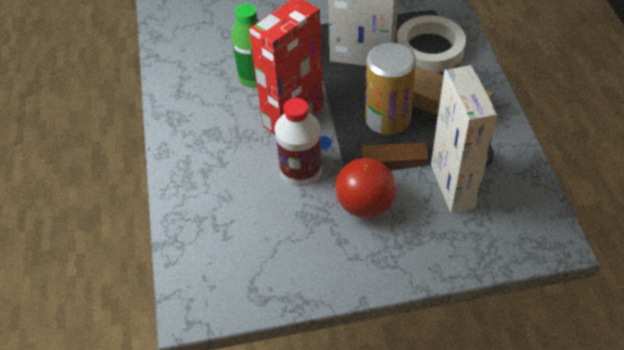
Quick sanity check: the box at 288,60 more than 70 in out from the camera? no
What is the distance between the camera and pixel 404,27? [inches] About 45.7 in.
the depth at pixel 506,116? [inches] Estimated at 42.0 in.
depth of pixel 241,34
[inches] Somewhere near 41.3 in.
